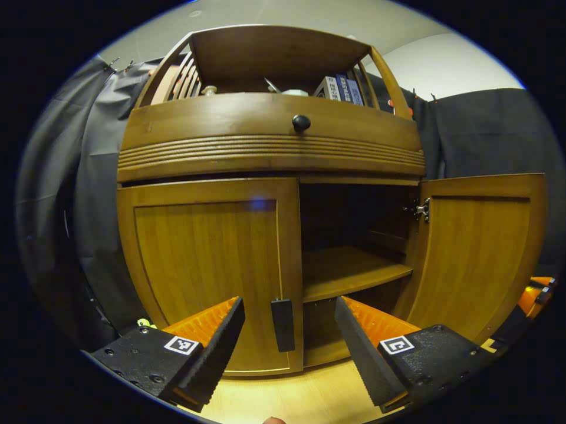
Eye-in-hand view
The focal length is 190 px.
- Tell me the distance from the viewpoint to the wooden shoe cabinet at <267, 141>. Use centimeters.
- Approximately 23.1 centimeters.
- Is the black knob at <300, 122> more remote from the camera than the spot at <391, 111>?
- No.
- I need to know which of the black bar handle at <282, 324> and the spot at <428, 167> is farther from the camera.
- The spot at <428, 167>.
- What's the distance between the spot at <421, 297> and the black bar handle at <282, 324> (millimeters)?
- Approximately 298 millimeters.
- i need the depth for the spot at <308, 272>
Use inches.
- Approximately 14.7 inches.
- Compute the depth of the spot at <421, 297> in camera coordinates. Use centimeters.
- Approximately 27.8 centimeters.
